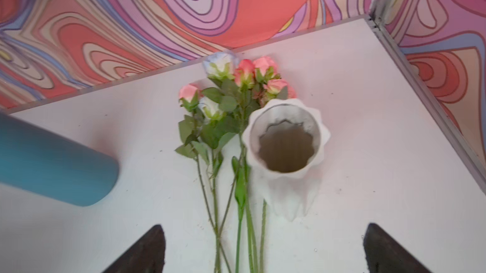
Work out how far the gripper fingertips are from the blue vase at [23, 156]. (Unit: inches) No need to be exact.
16 inches.
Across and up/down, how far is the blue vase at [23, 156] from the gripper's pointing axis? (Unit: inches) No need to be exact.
Left by 13 inches; down by 4 inches.
